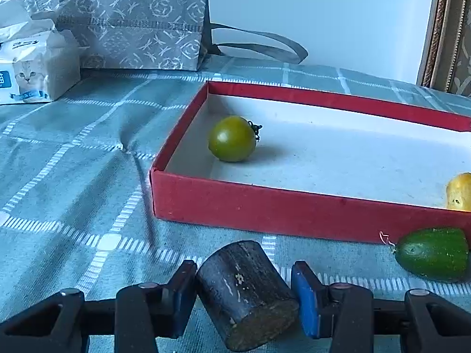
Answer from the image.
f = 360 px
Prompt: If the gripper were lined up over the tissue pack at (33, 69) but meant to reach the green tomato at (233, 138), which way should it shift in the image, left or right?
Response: right

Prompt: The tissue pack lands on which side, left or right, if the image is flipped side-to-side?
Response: right

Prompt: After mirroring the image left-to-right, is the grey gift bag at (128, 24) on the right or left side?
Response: right

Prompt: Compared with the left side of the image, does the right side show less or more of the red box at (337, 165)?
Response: more

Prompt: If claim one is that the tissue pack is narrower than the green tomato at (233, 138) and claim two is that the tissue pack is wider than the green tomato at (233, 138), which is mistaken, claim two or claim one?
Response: claim one

